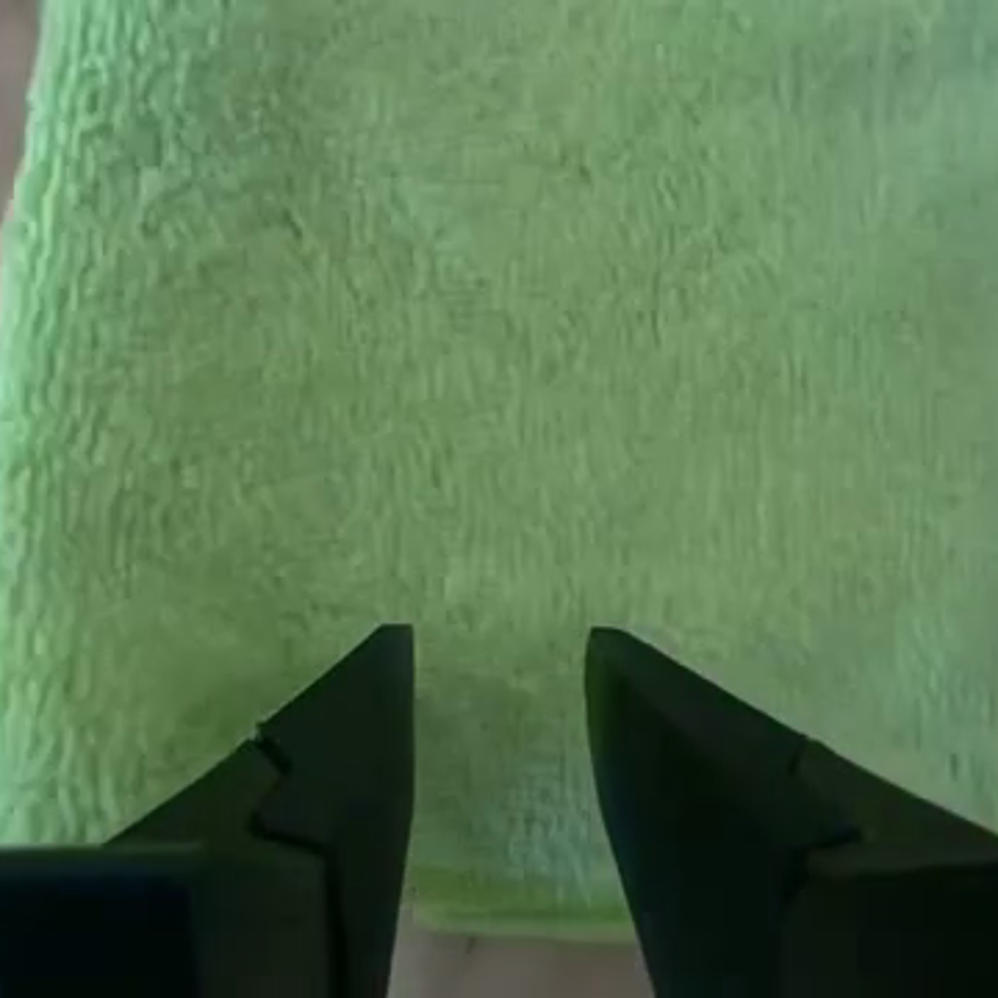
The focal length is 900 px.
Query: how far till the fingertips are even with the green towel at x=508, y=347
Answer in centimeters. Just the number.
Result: 2.8
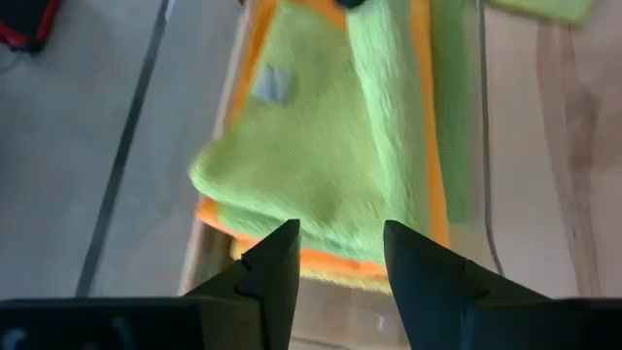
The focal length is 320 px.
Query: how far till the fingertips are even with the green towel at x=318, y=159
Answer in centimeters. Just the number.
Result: 7.4
